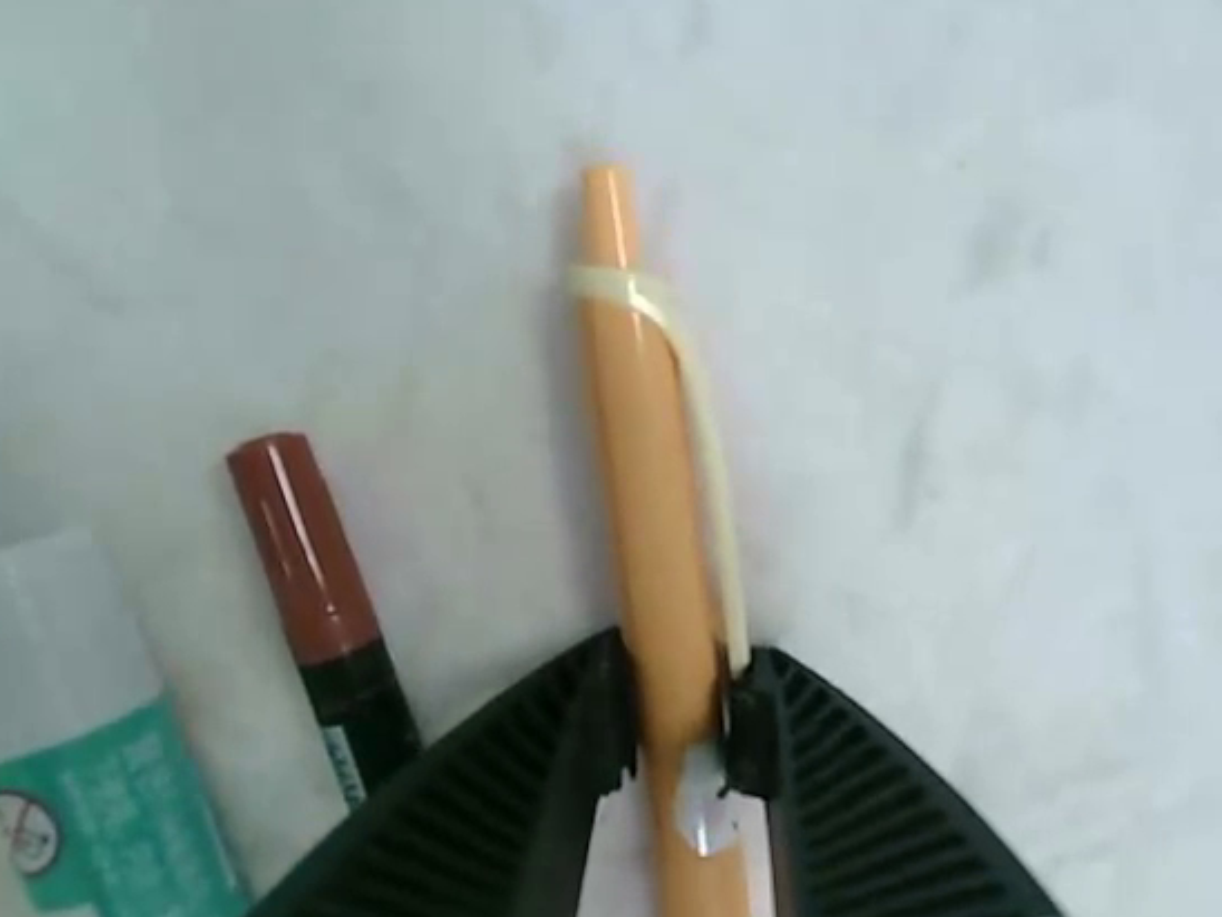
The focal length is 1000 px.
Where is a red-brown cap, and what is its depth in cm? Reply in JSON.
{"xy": [324, 603], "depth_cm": 11.5}
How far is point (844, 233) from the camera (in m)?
0.118
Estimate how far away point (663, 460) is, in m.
0.119
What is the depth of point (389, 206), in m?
0.116
